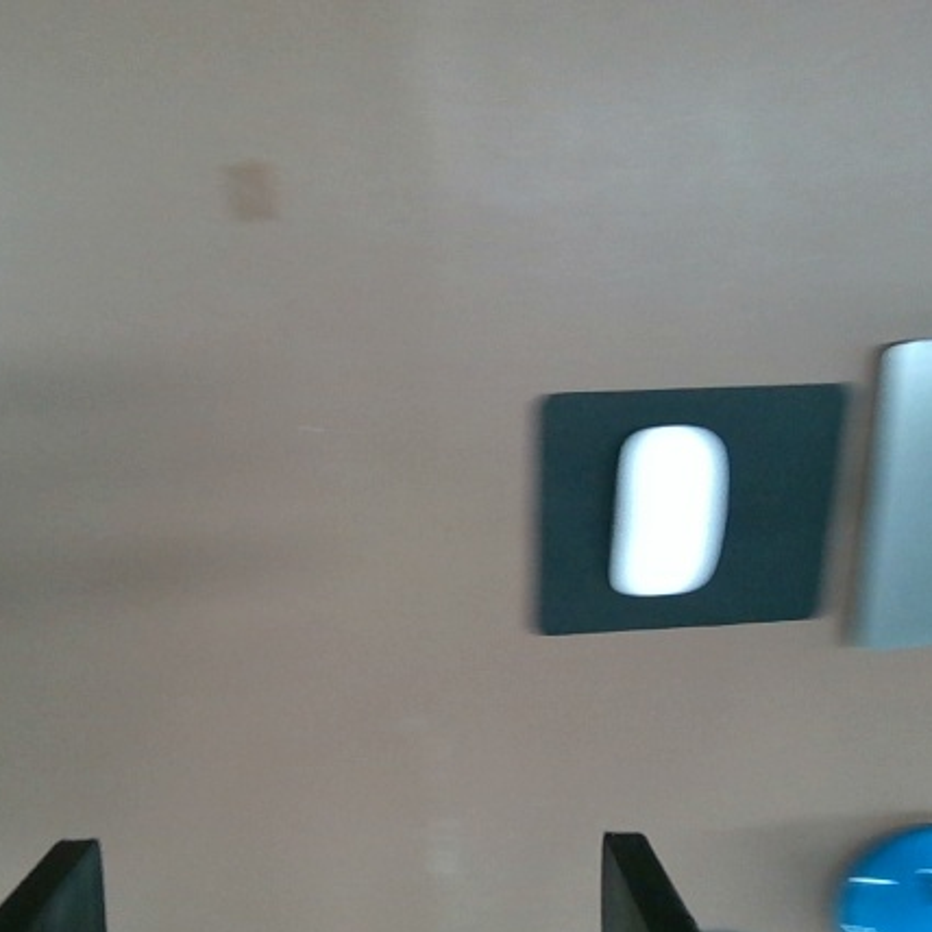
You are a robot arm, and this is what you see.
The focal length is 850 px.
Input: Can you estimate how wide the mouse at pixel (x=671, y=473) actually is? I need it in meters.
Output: I'd say 0.076 m.
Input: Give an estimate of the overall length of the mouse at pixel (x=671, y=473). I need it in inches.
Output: Looks like 4.5 in.
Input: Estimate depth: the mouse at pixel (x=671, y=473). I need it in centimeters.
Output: Depth: 53.7 cm.
